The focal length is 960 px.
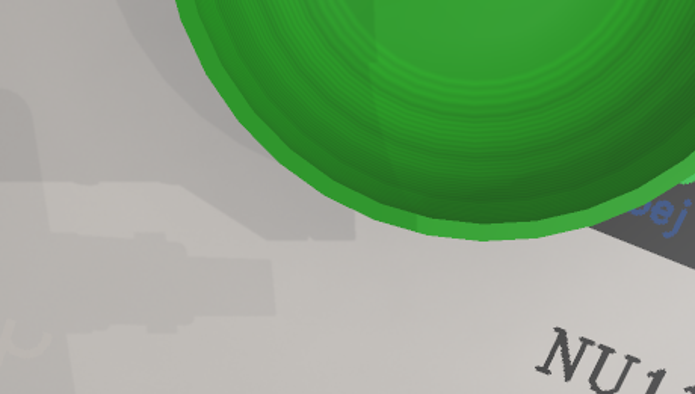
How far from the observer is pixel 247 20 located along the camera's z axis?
165mm

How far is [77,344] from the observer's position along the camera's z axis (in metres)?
0.194

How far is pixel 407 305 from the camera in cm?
19.2

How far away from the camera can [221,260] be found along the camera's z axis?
7.49 inches

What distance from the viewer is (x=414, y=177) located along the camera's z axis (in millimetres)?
169

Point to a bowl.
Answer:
(499, 21)

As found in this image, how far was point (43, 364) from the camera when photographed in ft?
0.641

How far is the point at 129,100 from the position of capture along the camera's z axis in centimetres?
18.4

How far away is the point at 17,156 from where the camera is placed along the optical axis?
187mm
